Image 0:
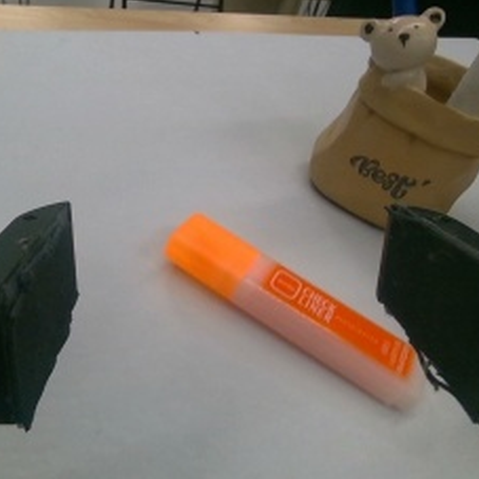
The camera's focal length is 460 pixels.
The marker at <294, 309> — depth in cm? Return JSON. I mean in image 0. {"value_cm": 18.3}
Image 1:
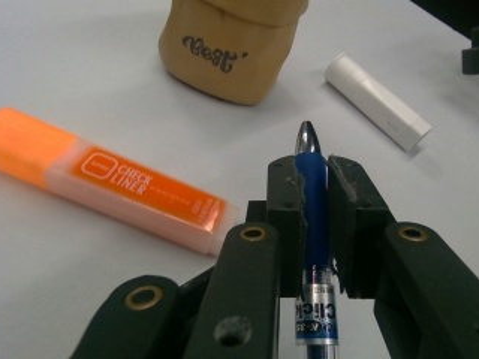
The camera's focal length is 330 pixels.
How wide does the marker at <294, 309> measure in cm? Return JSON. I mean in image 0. {"value_cm": 2.5}
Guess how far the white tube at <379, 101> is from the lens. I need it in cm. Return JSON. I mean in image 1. {"value_cm": 23.9}
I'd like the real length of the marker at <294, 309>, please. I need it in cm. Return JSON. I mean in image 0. {"value_cm": 11.4}
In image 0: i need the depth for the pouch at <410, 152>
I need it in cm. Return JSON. {"value_cm": 22.3}
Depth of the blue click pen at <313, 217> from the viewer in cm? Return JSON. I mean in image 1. {"value_cm": 9.5}
